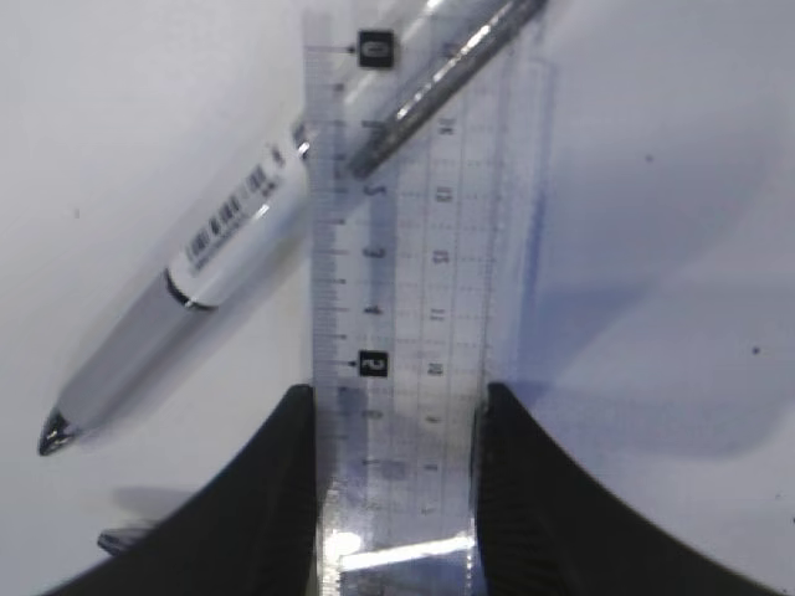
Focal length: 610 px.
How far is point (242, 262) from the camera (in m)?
0.10
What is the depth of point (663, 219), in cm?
10.3
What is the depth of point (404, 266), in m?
0.10
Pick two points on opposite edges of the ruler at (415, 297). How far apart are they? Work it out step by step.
Actual size ≈ 3.7 cm
Endpoints: (313, 300), (518, 296)
Apparent size = √((518 - 313)² + (300 - 296)²) = 205 px
